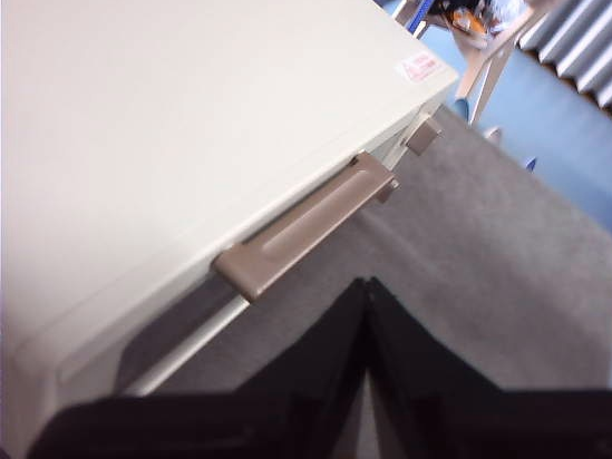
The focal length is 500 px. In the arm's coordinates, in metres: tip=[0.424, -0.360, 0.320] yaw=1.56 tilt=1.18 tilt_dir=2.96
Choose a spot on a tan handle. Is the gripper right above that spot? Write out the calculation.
Tan handle: at (253, 263)
Where the gripper would land: (267, 445)
Offset right in the picture ≈ -0.017 m
Offset up in the picture ≈ 0.081 m
Picture right, in the arm's axes = (cos(yaw), sin(yaw)) = (cos(1.56), sin(1.56)) = (0.011, 1.000)
Picture up, in the arm's axes = (-sin(yaw), cos(yaw)) = (-1.000, 0.011)
Move = offset right · picture right + offset up · picture up = -0.017 · (0.011, 1.000) + 0.081 · (-1.000, 0.011) = (-0.081, -0.016) m
New position = tip + move = (0.424, -0.360) + (-0.081, -0.016) = (0.343, -0.376) m
Length of the move = √((-0.081)² + (-0.016)²) = 0.083 m
Lined up (within 0.02 m)? 0.083 ≥ 0.02, so no
